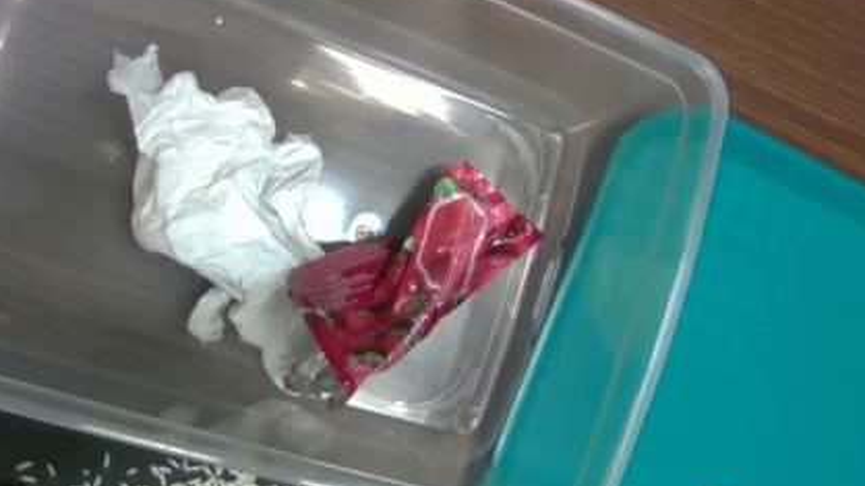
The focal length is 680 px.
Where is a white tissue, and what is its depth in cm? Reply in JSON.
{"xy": [222, 180], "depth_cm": 26.2}
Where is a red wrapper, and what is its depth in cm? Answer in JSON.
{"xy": [379, 290], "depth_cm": 28.8}
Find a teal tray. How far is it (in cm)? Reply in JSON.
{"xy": [834, 412], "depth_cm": 38.5}
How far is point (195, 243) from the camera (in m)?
0.261
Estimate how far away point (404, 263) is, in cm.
29.5
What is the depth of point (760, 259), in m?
0.371
